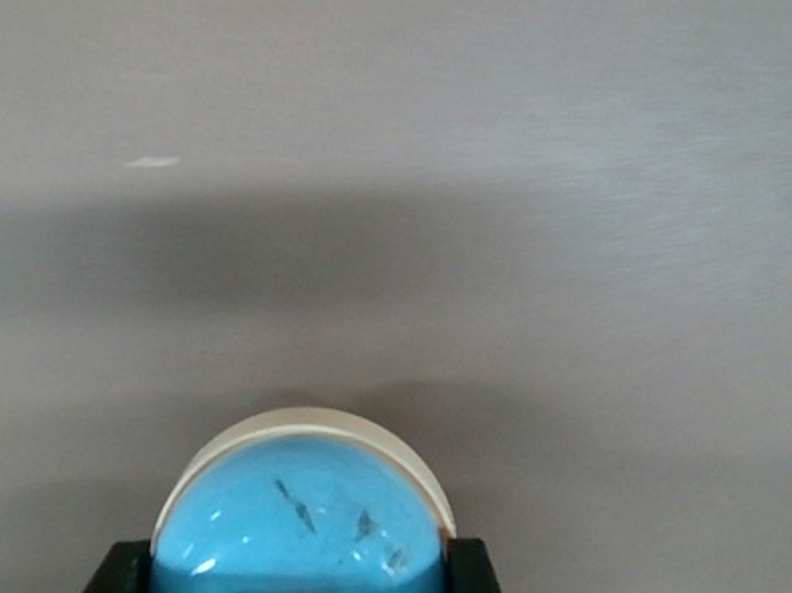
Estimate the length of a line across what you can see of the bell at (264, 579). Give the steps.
True size ≈ 5.2 cm
Opposite edges: (154, 575), (443, 587)
Apparent size = √((443 - 154)² + (587 - 575)²) = 289 px
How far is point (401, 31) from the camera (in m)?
0.182
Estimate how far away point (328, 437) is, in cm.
14.7
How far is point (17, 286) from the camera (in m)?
0.197
